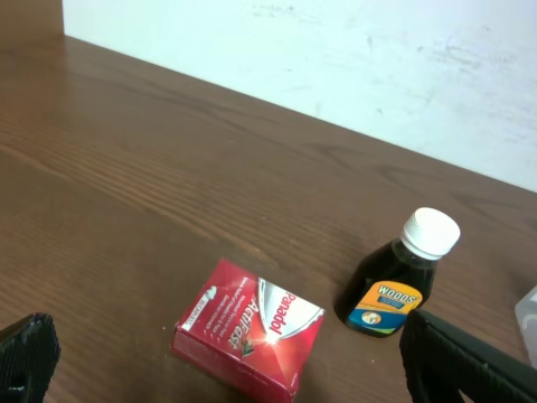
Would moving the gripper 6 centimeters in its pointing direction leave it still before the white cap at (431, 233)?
Yes
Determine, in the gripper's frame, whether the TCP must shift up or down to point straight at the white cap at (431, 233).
Down
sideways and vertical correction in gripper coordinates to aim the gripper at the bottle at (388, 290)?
Right by 12.1 centimeters, down by 9.9 centimeters
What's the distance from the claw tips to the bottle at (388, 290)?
20.7 centimeters
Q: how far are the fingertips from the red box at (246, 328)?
15.5 centimeters
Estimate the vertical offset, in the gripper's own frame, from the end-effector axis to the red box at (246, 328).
Down by 10.9 centimeters
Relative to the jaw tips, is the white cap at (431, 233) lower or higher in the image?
Higher
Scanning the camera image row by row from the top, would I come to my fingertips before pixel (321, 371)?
Yes
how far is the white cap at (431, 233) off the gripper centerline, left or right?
Right by 13.5 centimeters
